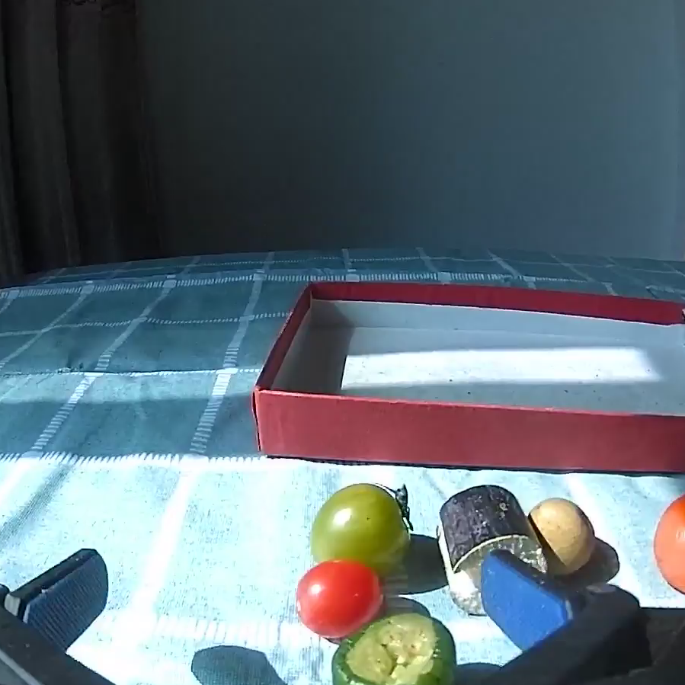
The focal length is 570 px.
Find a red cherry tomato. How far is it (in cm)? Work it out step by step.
Pixel: (341, 591)
Edges: (296, 598), (382, 598)
Size in the image = 382 - 296 = 86 px
Actual size ≈ 2.7 cm
Distance = focal length × actual size / size in the image = 570 × 2.7 / 86 = 17.9 cm
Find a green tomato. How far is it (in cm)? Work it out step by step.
Pixel: (358, 526)
Edges: (315, 516), (409, 537)
Size in the image = √((409 - 315)² + (537 - 516)²) = 96 px
Actual size ≈ 3.3 cm
Distance = focal length × actual size / size in the image = 570 × 3.3 / 96 = 19.6 cm
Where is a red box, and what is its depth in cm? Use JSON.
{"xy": [430, 375], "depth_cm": 34.1}
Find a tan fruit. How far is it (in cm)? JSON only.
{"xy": [566, 532], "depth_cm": 18.3}
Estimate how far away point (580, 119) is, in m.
0.95
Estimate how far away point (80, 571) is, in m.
0.13
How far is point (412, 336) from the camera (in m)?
0.40
